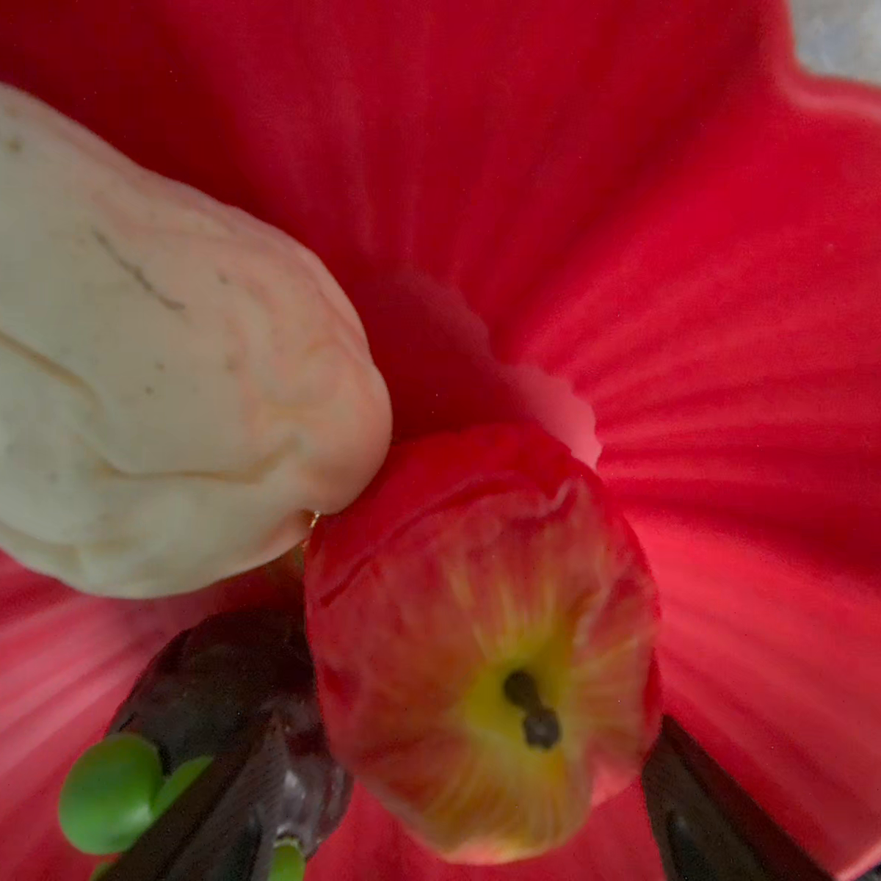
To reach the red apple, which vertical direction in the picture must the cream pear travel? down
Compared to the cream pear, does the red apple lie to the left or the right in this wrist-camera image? right
